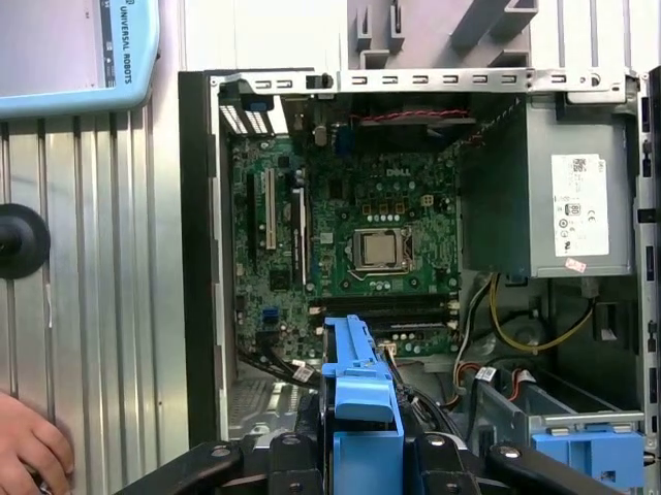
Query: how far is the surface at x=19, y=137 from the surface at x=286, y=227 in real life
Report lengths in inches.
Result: About 12.5 inches
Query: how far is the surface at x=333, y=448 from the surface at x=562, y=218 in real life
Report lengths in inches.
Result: About 10.6 inches
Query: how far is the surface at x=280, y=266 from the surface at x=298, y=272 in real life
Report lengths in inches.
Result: About 2.9 inches
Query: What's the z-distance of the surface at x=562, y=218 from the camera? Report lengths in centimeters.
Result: About 30.9 centimeters
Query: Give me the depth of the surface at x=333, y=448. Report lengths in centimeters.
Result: About 12.5 centimeters
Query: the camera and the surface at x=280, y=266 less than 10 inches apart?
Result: No
